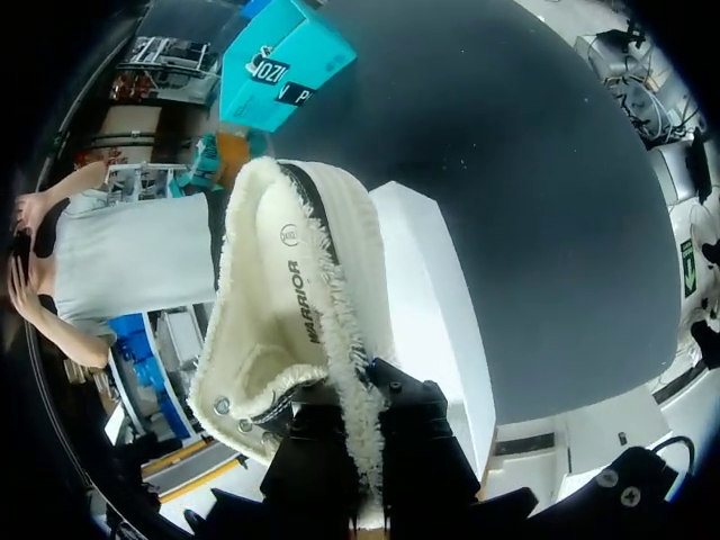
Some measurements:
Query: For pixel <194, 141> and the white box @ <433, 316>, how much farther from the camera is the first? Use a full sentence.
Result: Compared with the white box @ <433, 316>, pixel <194, 141> is farther from the lens by 57.3 inches.
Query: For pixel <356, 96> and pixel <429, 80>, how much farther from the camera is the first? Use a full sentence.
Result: Compared with pixel <429, 80>, pixel <356, 96> is farther from the lens by 2.8 inches.
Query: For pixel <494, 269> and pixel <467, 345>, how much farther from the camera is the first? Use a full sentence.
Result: Compared with pixel <467, 345>, pixel <494, 269> is farther from the lens by 1.9 inches.
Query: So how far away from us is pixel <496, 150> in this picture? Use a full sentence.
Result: Relative to the camera, pixel <496, 150> sits at a depth of 10.2 inches.
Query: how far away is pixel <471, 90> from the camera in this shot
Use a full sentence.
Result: Looking through the camera, pixel <471, 90> is about 9.9 inches away.
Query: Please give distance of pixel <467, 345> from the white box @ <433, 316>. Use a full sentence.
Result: Measured in 3D, the distance from pixel <467, 345> to the white box @ <433, 316> is 3.2 inches.
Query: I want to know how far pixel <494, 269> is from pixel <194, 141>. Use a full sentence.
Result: From pixel <494, 269> to pixel <194, 141> it is 112.2 inches.
